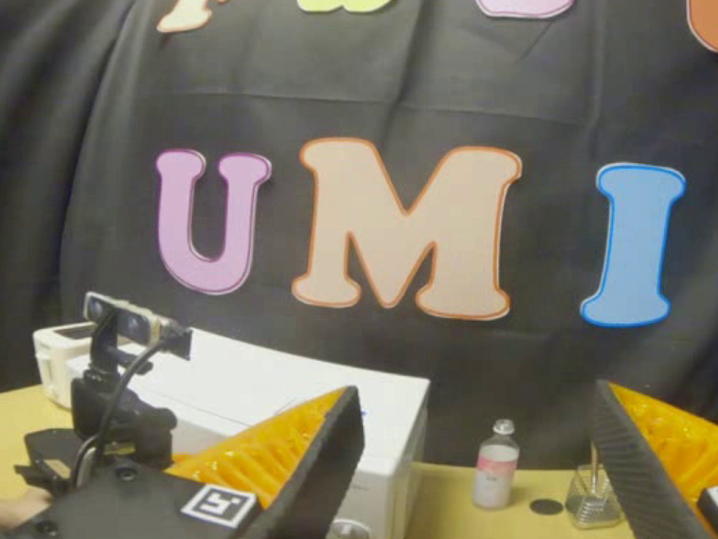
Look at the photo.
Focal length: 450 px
The distance from the camera to the small bottle near 496,466 is 585 mm.
Looking through the camera, the spot at pixel 457,152 is about 658 mm away.
For the microwave oven near 383,471 versus the spot at pixel 651,491, closer to the camera is the spot at pixel 651,491.
The camera is separated from the spot at pixel 472,245 by 667 mm.
The Euclidean distance from the small bottle near 496,466 to the spot at pixel 249,459 measures 597 mm.
In the comparison between the spot at pixel 249,459 and the spot at pixel 709,100, the closer to the camera is the spot at pixel 249,459.
In the depth comparison of the spot at pixel 356,256 and the spot at pixel 604,202, the closer one is the spot at pixel 604,202.
